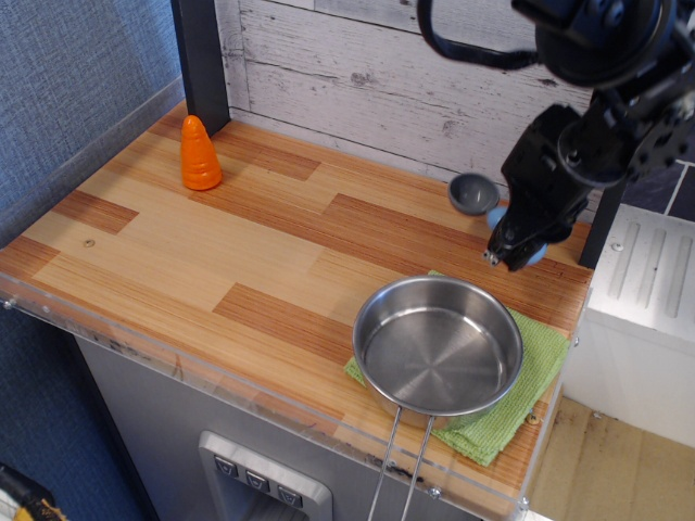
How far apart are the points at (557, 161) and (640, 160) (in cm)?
4.6
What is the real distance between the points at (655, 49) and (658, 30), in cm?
0.6
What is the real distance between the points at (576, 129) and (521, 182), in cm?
5.2
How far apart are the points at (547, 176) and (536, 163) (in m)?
0.009
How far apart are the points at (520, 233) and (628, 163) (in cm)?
7.2
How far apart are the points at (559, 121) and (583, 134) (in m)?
0.023
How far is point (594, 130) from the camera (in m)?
0.333
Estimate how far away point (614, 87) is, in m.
0.270
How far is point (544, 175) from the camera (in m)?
0.371
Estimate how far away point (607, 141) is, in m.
0.326
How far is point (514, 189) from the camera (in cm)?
38.9
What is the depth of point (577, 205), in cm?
39.1
